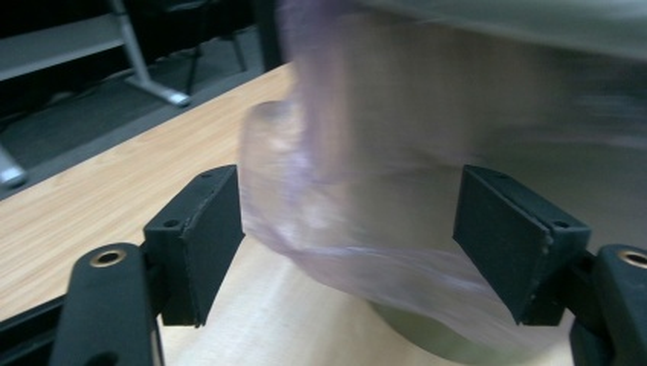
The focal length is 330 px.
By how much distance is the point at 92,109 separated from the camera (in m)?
1.711

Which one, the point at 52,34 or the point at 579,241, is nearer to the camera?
the point at 579,241

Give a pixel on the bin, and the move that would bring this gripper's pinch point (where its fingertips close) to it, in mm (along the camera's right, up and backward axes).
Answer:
(458, 345), offset (70, -90, -81)

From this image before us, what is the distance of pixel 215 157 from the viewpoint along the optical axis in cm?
34.9

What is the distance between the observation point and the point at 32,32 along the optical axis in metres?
1.470

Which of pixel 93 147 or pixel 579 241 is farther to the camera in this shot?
pixel 93 147

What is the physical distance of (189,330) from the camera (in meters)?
0.210

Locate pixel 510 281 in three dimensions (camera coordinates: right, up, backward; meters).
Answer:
(0.046, -0.024, -0.081)

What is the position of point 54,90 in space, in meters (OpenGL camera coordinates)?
(-1.430, 0.490, -1.748)

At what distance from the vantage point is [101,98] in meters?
1.796

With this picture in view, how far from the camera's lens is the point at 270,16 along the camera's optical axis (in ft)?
4.348

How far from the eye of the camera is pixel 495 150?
103 mm

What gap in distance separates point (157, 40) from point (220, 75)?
1.511ft

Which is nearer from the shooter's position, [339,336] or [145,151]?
[339,336]

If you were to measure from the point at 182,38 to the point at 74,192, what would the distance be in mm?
2235

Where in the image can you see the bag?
[336, 199]

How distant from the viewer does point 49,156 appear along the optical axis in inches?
55.45

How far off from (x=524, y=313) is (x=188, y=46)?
8.410 ft

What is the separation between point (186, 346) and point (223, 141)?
226 mm
